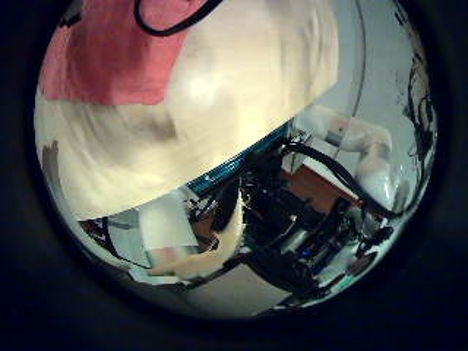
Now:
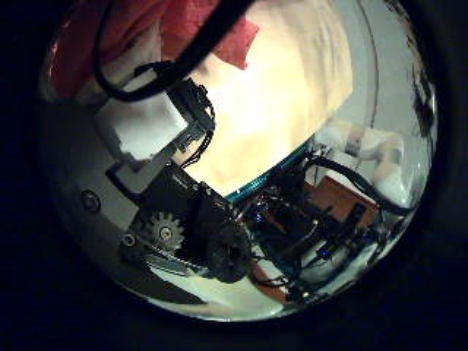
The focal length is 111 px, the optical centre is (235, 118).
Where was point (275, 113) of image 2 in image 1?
[247, 84]
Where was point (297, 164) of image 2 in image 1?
[273, 150]
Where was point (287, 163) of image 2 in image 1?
[262, 147]
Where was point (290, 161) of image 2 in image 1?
[265, 146]
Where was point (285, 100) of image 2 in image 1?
[261, 71]
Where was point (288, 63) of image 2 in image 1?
[268, 30]
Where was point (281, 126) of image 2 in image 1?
[254, 102]
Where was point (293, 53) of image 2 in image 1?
[274, 21]
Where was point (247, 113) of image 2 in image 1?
[210, 78]
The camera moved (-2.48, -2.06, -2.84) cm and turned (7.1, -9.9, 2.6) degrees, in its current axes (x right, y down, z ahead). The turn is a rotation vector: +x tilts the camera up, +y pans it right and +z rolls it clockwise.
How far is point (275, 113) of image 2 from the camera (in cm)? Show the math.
In image 1: (247, 84)
Lens distortion: small
Without the rotation = (247, 84) rotated by (-7.1, 9.9, -2.6) degrees = (265, 97)
Shift in y = 97 − 113 = -16 px
Pixels from centre = 97 − 118 = -21 px
Depth = (focal length × move down − pixels from centre × move ahead) / shift = (111 × (-2.06) − (-21) × (-2.84)) / (-16) = (-228.66 − 59.64) / (-16) = -288.3 / (-16) = 18.0 cm
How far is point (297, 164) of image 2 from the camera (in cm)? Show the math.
In image 1: (273, 150)
Lens distortion: too large to triangulate
Estimated depth ≈ 34.0 cm
